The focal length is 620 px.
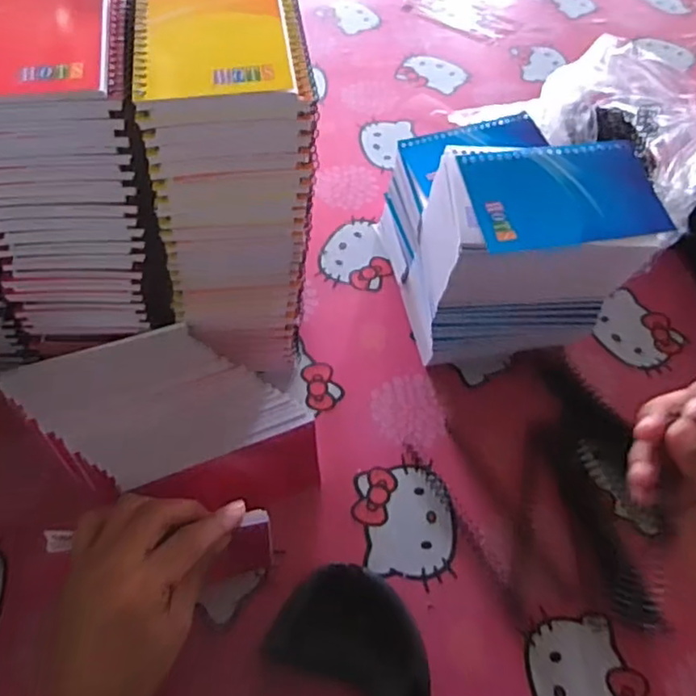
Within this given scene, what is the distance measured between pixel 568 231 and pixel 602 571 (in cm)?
24.6

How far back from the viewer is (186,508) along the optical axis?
0.377 meters

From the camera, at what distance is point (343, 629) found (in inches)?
17.24

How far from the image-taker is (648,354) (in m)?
0.569

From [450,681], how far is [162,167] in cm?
37.5

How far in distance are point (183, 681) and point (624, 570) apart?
0.311m

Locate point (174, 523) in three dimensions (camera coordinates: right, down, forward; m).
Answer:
(-0.101, 0.099, 0.371)

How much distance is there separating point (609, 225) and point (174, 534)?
1.083 ft

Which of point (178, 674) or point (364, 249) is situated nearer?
point (178, 674)

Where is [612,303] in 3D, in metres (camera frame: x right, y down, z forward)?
(0.245, -0.045, 0.588)

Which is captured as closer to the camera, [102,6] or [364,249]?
[102,6]

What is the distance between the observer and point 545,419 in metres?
0.525

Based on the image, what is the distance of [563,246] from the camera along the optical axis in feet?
1.320

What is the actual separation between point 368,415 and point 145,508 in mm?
210

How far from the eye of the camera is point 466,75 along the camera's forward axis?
74.2 cm

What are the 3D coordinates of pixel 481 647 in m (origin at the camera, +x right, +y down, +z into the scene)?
(0.089, 0.197, 0.452)

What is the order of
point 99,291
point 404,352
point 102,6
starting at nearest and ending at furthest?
1. point 102,6
2. point 99,291
3. point 404,352

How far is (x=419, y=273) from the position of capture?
0.522m

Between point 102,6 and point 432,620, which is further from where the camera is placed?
point 432,620

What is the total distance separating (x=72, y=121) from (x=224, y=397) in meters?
0.212

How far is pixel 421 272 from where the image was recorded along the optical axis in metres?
0.515

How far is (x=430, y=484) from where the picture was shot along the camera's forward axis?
498mm

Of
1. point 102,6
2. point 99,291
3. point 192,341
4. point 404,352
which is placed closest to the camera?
point 102,6
